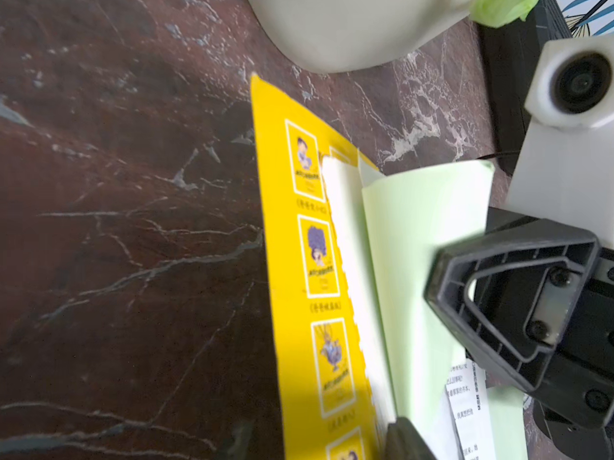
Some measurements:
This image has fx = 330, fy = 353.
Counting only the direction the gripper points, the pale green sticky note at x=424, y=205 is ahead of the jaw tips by 3 centimeters.
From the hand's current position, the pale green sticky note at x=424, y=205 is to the right.
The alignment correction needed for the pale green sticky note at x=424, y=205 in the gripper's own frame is 3 centimeters right and 5 centimeters up.
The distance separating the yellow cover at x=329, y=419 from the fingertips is 2 centimeters.
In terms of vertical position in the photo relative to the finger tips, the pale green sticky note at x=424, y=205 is further up.
